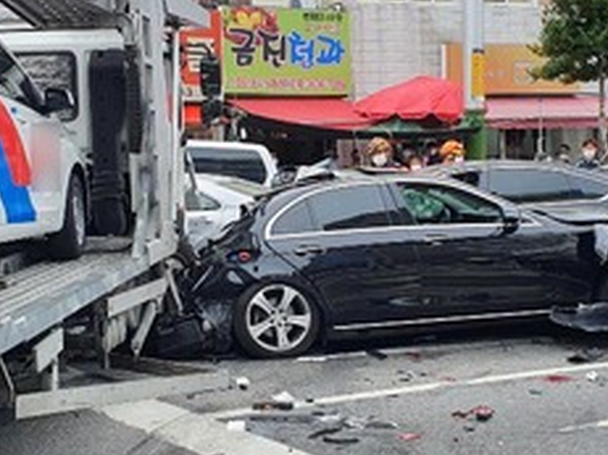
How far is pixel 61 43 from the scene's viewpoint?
943cm

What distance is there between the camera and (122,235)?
9.76 metres

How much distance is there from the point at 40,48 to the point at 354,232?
2.99 meters

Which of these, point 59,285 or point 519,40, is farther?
point 519,40

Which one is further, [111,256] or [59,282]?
[111,256]

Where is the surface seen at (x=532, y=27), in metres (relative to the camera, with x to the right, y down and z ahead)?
(5.03, -4.39, 30.19)

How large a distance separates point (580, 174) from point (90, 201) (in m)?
6.05

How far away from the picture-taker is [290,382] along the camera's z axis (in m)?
9.88

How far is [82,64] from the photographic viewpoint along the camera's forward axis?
9549 mm

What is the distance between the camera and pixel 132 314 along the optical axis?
29.9 feet

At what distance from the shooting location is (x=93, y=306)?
810 centimetres

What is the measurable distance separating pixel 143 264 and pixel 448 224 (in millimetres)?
3122

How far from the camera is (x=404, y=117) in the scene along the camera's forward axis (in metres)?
25.2

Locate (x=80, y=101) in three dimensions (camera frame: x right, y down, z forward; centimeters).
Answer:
(-155, -87, 960)

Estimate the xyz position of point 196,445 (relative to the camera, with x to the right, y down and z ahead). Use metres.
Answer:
(-0.62, 1.25, 7.89)

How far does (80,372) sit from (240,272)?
2598 mm

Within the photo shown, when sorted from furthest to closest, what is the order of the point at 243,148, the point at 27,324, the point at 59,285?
the point at 243,148
the point at 59,285
the point at 27,324

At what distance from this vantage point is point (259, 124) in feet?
90.5

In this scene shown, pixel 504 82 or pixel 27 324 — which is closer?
pixel 27 324

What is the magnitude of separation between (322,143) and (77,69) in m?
19.0

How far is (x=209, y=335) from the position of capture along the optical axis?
10.8 meters

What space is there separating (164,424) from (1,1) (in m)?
2.71

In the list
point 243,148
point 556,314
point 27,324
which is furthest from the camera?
point 243,148
